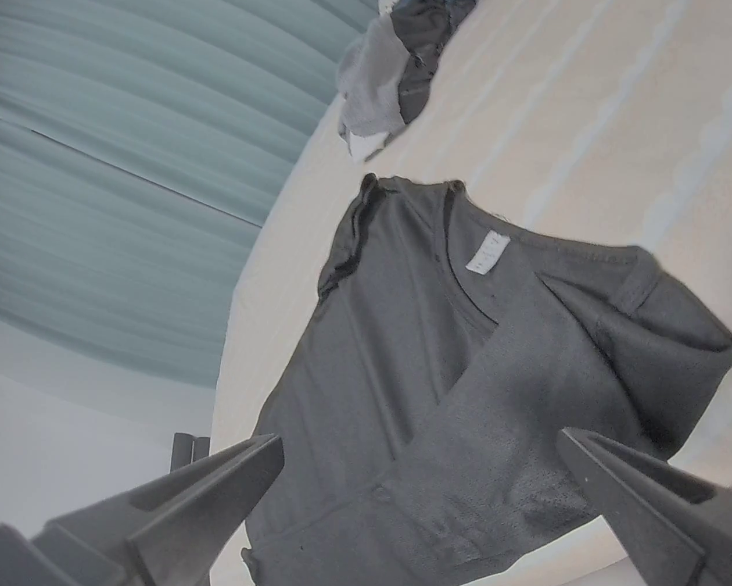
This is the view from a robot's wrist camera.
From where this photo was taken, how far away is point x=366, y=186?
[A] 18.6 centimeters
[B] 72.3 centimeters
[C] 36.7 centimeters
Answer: [C]
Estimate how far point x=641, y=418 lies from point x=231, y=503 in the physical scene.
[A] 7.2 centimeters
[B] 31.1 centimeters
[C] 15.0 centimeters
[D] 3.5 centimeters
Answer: [C]
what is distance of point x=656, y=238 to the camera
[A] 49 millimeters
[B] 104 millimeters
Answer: [B]
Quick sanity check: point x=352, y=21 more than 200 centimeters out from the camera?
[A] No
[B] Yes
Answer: [A]
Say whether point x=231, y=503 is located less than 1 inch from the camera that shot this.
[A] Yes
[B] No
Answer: [B]
